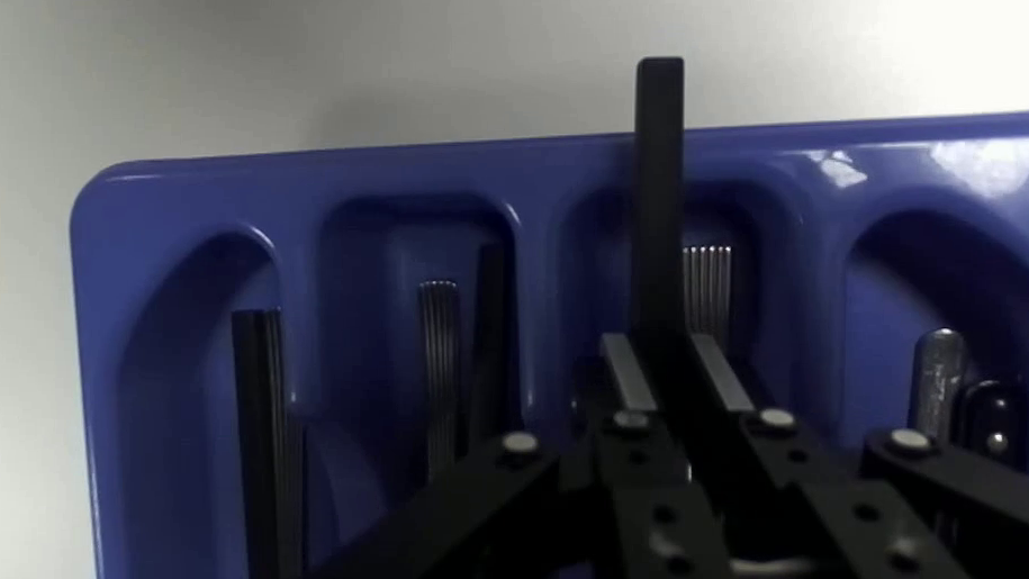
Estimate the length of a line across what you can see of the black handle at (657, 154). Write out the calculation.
Real size ≈ 5.7 cm
Endpoints: (657, 57), (657, 333)
Size in pixels = 333 − 57 = 276 px
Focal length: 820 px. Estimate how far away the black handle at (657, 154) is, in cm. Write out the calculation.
Depth = focal length × real size ÷ size in pixels = 820 × 5.7 ÷ 276 = 16.9 cm
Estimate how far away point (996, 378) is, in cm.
22.0
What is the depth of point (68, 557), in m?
0.31
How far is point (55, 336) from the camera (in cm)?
30.1
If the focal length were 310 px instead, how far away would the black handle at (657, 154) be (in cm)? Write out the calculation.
Depth = focal length × real size ÷ size in pixels = 310 × 5.7 ÷ 276 = 6.4 cm
